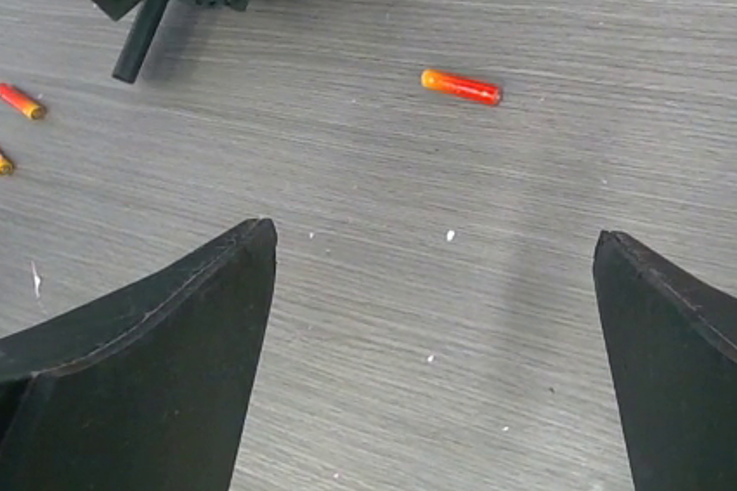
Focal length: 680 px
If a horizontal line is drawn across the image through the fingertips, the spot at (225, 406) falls below it.
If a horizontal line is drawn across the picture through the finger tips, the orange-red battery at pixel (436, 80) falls above it.
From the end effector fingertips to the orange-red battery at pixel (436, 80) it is 216 millimeters.
